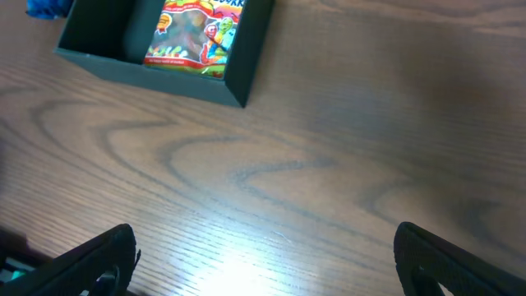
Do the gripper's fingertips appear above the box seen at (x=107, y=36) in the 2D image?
No.
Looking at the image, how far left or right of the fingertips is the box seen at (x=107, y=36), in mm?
Left by 196 mm.
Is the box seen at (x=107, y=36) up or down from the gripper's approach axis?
Up.
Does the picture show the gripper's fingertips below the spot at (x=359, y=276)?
No.
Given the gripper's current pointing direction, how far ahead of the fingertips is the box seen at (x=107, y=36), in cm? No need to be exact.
29 cm.
